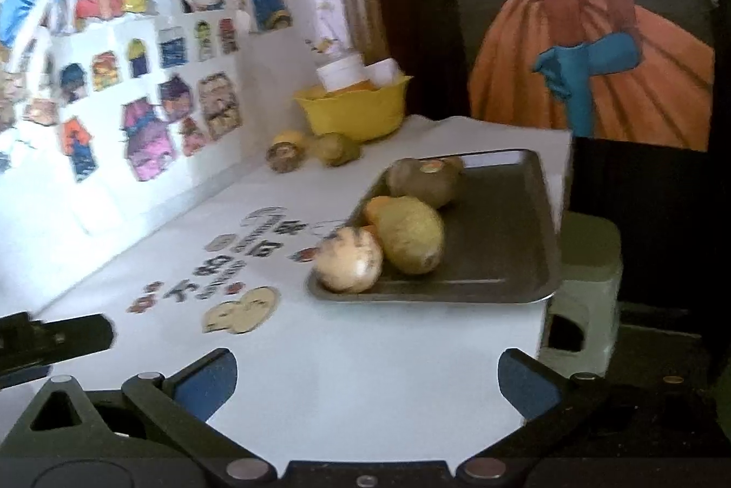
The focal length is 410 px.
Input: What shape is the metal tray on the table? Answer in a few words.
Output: Rectangular with rounded corners
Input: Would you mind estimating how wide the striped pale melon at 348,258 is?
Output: Approximately 5.5 cm.
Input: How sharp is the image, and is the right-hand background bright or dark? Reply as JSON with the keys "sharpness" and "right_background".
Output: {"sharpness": "slightly blurry", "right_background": "dark"}
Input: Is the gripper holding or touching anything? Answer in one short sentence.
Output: No, the gripper's jaws are open and there is nothing between them.
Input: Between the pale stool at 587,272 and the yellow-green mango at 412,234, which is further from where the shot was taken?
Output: The pale stool.
